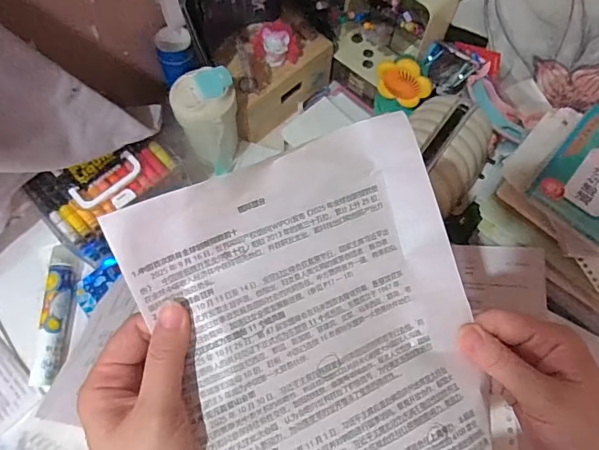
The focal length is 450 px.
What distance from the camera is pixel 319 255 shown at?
0.930ft

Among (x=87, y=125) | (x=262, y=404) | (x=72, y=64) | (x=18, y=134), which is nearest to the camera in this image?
(x=262, y=404)

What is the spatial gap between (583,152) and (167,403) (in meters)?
0.58

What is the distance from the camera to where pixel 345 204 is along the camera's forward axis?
0.28 meters

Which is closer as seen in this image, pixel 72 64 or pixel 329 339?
pixel 329 339

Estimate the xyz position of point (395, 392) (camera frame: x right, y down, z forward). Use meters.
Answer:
(0.059, 0.103, 0.275)

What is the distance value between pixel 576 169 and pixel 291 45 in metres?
0.43

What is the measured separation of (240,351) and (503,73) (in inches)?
25.05

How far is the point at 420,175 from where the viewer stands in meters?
0.27

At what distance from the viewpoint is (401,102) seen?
2.164 ft

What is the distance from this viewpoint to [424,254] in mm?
288

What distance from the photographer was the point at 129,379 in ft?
0.83

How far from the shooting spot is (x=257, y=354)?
10.43 inches

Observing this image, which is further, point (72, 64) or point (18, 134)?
point (72, 64)

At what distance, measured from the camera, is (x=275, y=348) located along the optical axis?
0.879 feet

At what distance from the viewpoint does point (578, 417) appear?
261mm

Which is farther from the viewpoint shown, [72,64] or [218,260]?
[72,64]

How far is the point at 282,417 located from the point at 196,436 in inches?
1.95

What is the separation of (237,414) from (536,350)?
0.19 meters

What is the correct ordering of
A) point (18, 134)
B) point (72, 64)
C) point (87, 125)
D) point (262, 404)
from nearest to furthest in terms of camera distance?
1. point (262, 404)
2. point (18, 134)
3. point (87, 125)
4. point (72, 64)

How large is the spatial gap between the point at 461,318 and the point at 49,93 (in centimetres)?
46.7

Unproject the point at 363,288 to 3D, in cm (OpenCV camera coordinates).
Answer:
(4.2, 4.1, 28.9)

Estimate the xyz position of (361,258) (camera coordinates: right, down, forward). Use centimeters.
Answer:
(4.0, 2.2, 28.8)
